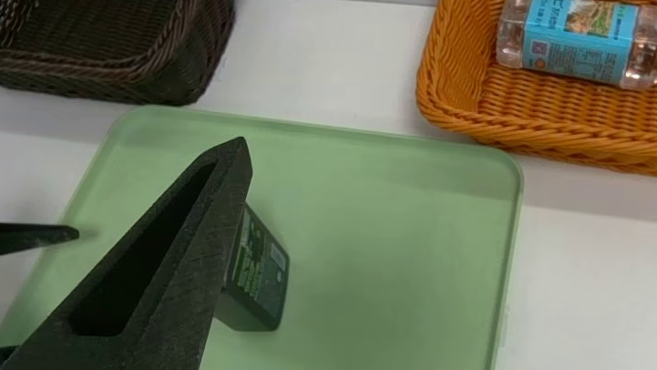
the spot at pixel <446, 118> depth estimate:
41.2 cm
the spot at pixel <223, 53> depth estimate:
62.3 cm
the spot at pixel <1, 84> depth estimate:
65.1 cm
